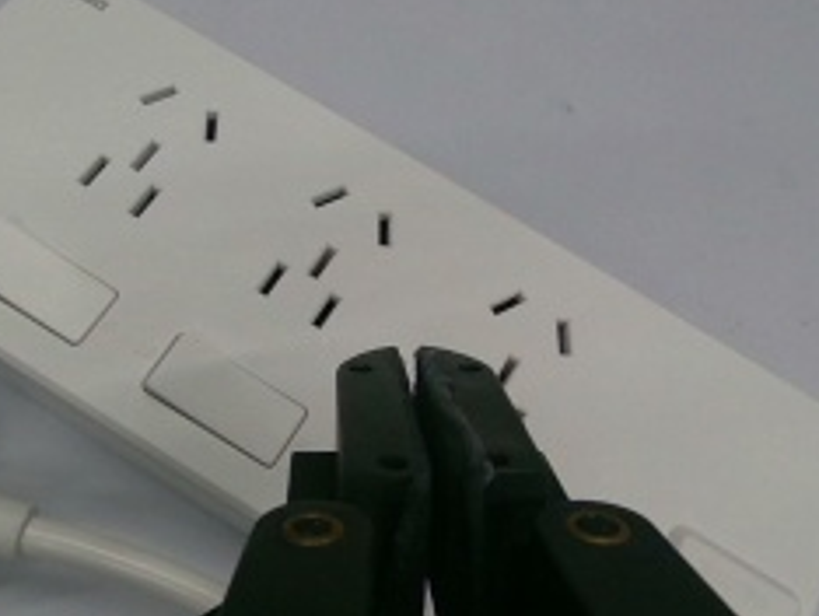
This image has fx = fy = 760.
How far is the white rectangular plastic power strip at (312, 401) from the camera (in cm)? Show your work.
Real span ≈ 8.5 cm
Edge pixels: (240, 524), (444, 181)
Apparent span = √((444 − 240)² + (524 − 181)²) = 399 px
Distance = focal length × real span ÷ apparent span = 760 × 8.5 ÷ 399 = 16.2 cm
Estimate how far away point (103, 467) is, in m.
0.163
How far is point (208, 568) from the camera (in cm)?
15.9
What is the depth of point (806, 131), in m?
0.215
